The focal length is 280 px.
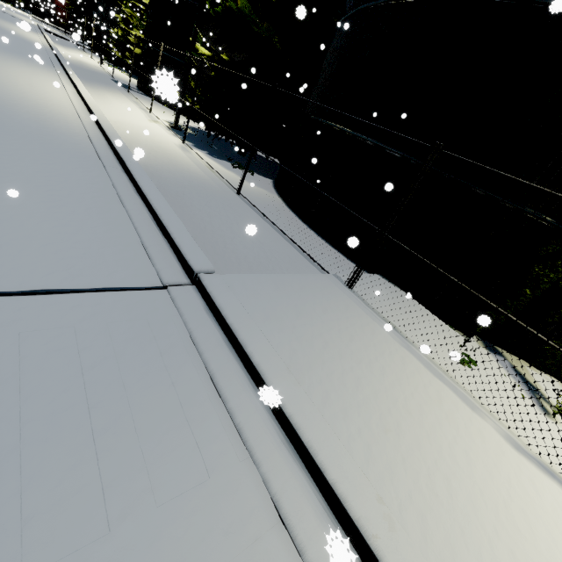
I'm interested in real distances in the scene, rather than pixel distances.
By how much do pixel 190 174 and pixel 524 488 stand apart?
383 inches

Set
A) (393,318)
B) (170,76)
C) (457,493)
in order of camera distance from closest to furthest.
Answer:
(170,76) < (457,493) < (393,318)

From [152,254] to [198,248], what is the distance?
2.29 ft

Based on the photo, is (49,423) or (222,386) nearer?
(49,423)

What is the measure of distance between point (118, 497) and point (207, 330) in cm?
178

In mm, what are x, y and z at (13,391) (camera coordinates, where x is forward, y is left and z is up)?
(2205, 2098, -865)

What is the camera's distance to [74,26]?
124ft

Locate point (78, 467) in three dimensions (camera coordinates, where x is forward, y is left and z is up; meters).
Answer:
(1.98, 1.43, -1.32)

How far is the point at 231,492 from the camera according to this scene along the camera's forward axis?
2230 millimetres

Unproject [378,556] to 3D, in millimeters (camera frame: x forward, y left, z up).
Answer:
(2043, -712, -2001)

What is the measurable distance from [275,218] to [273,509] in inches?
286

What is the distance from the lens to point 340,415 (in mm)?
2992

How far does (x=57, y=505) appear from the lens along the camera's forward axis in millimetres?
1795

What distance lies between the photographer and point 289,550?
2.09 metres

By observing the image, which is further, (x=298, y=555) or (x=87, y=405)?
(x=87, y=405)

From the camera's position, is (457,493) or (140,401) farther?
(457,493)

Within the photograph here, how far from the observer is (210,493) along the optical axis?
2168mm

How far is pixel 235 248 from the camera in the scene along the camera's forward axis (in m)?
6.00

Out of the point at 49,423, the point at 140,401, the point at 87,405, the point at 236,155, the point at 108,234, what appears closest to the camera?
the point at 49,423

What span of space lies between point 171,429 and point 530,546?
348cm

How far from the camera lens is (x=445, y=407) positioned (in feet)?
12.6

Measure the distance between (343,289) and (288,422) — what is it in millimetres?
3502

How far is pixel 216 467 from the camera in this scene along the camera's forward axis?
2.34 m
